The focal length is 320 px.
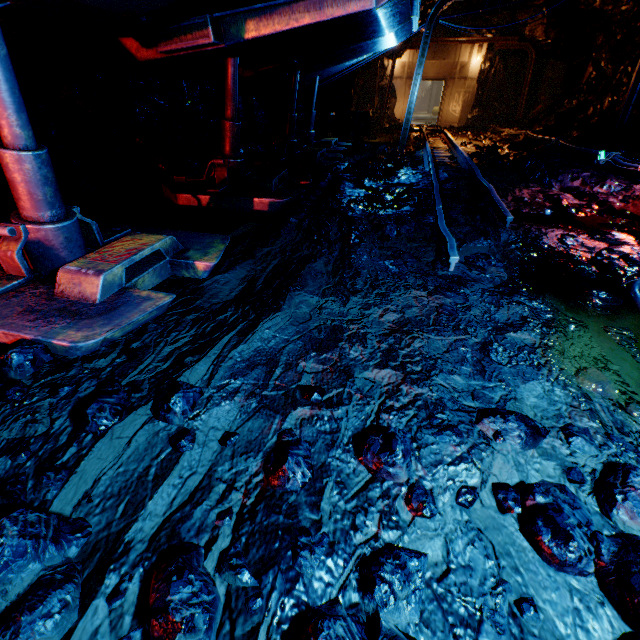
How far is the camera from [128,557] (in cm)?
106

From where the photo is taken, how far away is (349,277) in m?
2.74

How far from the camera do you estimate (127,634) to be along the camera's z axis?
35.3 inches

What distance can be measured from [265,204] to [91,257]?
7.80 ft

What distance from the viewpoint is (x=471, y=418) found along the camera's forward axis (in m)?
1.56

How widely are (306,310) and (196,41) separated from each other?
3.06 meters

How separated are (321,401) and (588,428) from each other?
4.30 feet

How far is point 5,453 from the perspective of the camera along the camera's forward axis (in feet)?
4.33

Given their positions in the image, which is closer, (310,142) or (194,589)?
(194,589)

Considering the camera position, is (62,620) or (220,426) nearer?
(62,620)

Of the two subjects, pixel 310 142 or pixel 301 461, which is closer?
pixel 301 461

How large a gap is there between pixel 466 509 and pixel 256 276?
2.19m

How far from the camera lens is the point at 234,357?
1848 millimetres

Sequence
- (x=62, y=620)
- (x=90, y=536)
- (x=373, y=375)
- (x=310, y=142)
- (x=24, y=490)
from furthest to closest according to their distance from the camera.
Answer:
(x=310, y=142) > (x=373, y=375) > (x=24, y=490) > (x=90, y=536) > (x=62, y=620)

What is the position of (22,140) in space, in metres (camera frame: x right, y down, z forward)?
(-1.87, -1.13, 2.01)

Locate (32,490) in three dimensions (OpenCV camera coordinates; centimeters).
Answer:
(-109, 65, 122)

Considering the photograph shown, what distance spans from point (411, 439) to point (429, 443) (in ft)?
0.35

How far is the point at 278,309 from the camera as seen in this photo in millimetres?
2234

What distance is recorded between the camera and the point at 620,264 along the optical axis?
327 centimetres

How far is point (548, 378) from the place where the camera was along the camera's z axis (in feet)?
6.02

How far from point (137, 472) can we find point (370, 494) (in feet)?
3.10

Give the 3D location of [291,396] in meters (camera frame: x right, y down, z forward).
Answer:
(-0.15, 0.40, 1.66)

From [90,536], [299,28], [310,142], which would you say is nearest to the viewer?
[90,536]
